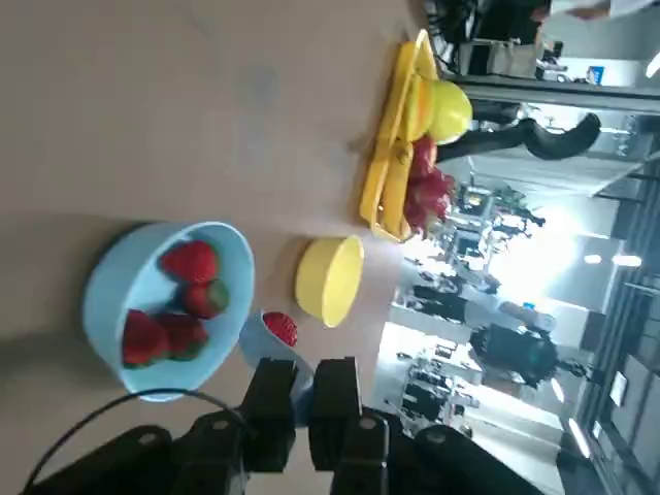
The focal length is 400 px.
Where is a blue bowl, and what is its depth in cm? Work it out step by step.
Pixel: (165, 306)
Edge pixels: (80, 310), (250, 303)
Size in pixels = √((250 - 80)² + (310 - 303)²) = 170 px
Actual size ≈ 11.5 cm
Depth = focal length × actual size / size in pixels = 400 × 11.5 / 170 = 27.1 cm
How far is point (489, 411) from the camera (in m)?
6.14
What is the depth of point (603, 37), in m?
3.88
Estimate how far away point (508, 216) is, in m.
5.96
